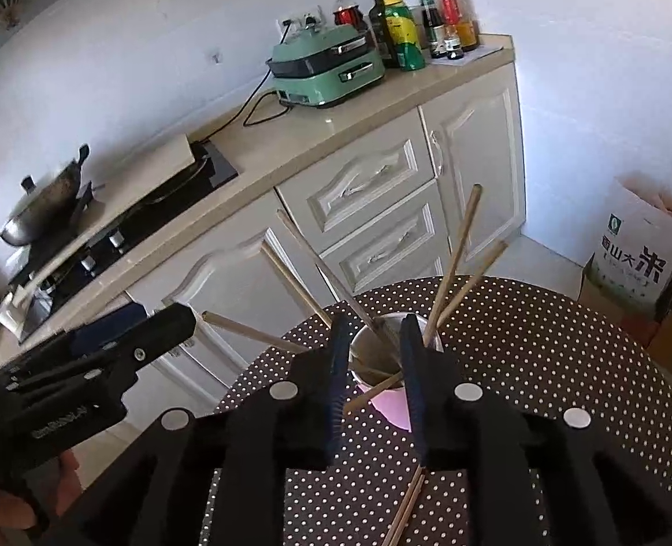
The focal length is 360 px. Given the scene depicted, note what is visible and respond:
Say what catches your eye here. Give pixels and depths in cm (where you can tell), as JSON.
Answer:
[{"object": "rice bag", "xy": [638, 252], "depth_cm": 66.2}, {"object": "wok", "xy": [44, 206]}, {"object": "cup", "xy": [394, 404], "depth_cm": 29.3}]

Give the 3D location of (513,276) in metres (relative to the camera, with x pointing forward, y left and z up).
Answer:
(1.207, -0.653, -0.024)

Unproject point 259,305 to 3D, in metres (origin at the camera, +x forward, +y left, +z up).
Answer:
(0.848, 0.186, -0.081)

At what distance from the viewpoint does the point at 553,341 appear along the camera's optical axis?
33.6 centimetres

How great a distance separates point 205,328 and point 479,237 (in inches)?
35.93

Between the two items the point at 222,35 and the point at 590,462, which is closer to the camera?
the point at 590,462

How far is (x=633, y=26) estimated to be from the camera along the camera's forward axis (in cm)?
43.6

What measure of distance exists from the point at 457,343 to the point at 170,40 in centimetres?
115.0

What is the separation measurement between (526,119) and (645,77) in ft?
1.53

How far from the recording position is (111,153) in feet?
3.15

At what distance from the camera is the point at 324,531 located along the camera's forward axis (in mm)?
289

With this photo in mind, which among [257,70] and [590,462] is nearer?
[590,462]

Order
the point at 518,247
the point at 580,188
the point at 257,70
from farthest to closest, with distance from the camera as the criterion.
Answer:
1. the point at 518,247
2. the point at 257,70
3. the point at 580,188

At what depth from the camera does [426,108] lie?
78.7 centimetres

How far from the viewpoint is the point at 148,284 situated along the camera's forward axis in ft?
2.23

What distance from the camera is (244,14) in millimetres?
920

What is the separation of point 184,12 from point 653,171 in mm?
1460

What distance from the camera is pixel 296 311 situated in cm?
91.4
